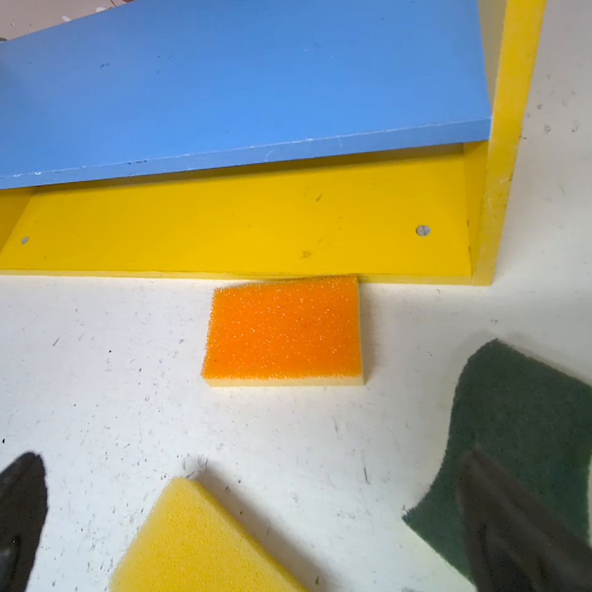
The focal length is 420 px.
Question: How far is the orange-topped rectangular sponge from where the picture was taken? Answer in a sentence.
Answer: The orange-topped rectangular sponge lies at roughly 299 millimeters from the camera.

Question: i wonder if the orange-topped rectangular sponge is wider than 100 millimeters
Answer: no

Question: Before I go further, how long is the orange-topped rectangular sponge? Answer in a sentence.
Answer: Measured end to end, the orange-topped rectangular sponge is approximately 114 millimeters.

